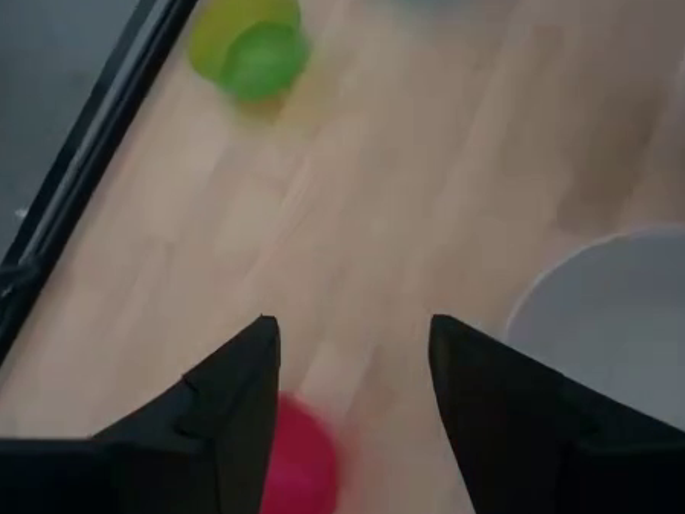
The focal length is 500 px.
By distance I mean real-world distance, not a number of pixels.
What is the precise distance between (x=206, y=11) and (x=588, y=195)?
0.395m

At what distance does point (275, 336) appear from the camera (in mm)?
97

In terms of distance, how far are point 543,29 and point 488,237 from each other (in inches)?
7.57

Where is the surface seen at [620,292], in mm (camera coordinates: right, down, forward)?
(173, 22, 317)

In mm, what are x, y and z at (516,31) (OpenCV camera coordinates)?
(151, -197, 436)

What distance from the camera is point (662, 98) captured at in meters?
0.386

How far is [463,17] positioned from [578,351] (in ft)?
1.009

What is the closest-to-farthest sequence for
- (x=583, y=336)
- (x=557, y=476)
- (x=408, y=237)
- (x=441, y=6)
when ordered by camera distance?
(x=557, y=476) → (x=583, y=336) → (x=408, y=237) → (x=441, y=6)

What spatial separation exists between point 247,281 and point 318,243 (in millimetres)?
71

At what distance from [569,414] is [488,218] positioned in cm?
34.4

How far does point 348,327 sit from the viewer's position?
0.400m

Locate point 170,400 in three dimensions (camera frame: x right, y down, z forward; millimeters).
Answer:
(-24, 20, 66)

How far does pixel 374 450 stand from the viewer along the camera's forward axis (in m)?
0.368

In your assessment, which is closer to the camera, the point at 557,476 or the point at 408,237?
the point at 557,476

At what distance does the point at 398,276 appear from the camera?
400 millimetres

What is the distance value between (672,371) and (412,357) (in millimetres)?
169

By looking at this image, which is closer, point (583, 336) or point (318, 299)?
point (583, 336)

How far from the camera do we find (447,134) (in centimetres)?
42.4

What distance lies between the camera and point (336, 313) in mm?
405

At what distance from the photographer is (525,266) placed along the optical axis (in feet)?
1.237

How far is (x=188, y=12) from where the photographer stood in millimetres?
548

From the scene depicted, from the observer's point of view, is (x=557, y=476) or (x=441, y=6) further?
(x=441, y=6)

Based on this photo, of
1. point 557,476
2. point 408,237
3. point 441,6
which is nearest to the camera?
point 557,476
